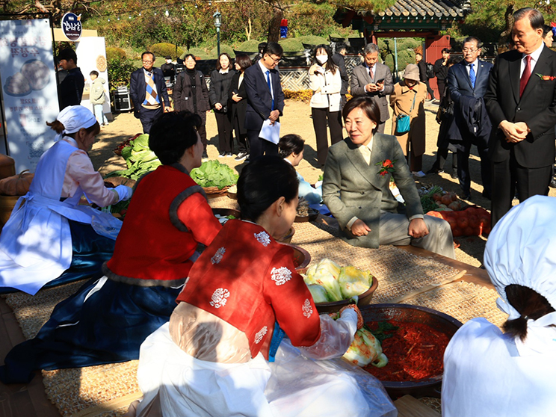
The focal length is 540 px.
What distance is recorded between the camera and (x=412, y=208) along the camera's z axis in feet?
13.9

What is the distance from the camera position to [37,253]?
401cm

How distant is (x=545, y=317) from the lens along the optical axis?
1328 mm

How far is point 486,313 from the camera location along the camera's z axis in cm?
326

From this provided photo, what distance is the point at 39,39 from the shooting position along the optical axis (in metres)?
7.91

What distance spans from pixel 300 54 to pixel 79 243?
19159 millimetres

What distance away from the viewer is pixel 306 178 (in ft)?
27.3

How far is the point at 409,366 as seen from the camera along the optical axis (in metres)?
2.62

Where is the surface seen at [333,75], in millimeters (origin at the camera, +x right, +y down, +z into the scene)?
(861, -2064, 8306)

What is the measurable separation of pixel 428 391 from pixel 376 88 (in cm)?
625

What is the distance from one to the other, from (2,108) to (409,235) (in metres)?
6.50

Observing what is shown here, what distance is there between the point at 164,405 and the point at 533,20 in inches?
149

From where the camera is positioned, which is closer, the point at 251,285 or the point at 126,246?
the point at 251,285

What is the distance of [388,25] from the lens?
15.7 metres

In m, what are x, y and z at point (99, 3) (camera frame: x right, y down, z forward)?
(-10.08, -11.55, 30.22)

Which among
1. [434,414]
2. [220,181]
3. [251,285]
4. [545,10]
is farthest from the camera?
[545,10]

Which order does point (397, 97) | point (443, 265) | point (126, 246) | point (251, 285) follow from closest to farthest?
point (251, 285), point (126, 246), point (443, 265), point (397, 97)

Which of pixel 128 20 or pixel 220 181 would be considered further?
pixel 128 20

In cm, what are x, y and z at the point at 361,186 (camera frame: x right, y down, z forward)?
(67, -18, 432)

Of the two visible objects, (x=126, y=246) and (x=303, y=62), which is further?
(x=303, y=62)

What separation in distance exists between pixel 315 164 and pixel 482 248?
14.2 feet

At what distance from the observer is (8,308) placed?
3.68 m

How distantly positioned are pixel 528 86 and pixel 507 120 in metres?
0.31
